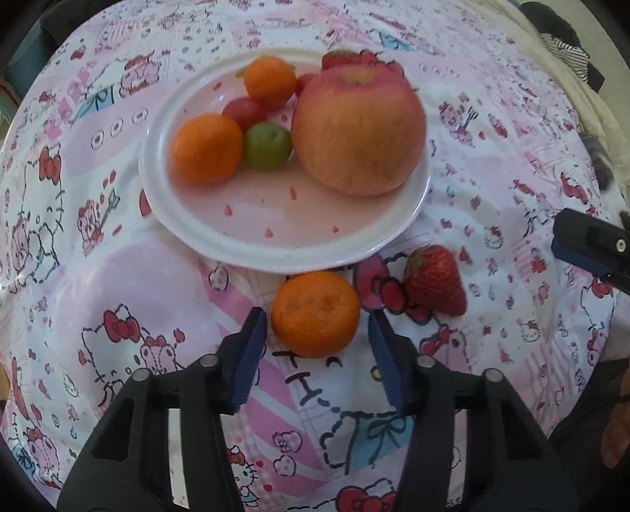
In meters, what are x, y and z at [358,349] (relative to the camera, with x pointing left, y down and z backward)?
(-0.023, 0.051, -0.121)

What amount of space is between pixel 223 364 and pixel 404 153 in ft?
0.401

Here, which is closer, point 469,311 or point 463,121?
point 469,311

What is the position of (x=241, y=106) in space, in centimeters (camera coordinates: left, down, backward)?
(5.0, -9.7, -13.4)

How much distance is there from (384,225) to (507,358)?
134 millimetres

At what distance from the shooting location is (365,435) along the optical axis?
101 millimetres

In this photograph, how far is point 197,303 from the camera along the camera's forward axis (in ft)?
0.392

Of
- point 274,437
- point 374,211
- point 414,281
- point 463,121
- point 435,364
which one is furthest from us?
point 463,121

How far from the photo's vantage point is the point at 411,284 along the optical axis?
4.86 inches

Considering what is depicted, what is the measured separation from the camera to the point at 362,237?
0.129 metres

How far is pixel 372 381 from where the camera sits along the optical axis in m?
0.113

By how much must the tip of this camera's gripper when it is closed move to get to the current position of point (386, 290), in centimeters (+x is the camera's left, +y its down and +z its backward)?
(-4.2, -1.3, -0.7)

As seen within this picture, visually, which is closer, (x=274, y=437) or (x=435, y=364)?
(x=435, y=364)

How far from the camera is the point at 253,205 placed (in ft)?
0.478

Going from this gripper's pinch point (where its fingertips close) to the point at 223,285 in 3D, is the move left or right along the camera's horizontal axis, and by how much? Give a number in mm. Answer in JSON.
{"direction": "left", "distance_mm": 50}

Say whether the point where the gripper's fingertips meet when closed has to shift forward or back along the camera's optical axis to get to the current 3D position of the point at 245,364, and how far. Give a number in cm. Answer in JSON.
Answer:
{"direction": "back", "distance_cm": 4.8}

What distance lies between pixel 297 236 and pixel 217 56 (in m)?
0.197

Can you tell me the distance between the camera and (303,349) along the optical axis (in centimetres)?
10.2

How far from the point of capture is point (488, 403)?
0.049 m

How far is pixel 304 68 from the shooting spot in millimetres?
169

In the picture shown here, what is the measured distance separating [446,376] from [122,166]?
0.220 meters

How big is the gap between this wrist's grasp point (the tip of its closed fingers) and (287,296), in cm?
3.1

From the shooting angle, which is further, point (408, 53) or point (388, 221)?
point (408, 53)

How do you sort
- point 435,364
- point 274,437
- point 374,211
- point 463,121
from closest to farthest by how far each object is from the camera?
point 435,364 < point 274,437 < point 374,211 < point 463,121

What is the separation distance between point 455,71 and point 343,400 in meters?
0.339

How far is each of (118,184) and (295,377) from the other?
0.172m

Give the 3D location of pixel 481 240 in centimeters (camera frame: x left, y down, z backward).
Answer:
(-12.1, -0.9, -14.8)
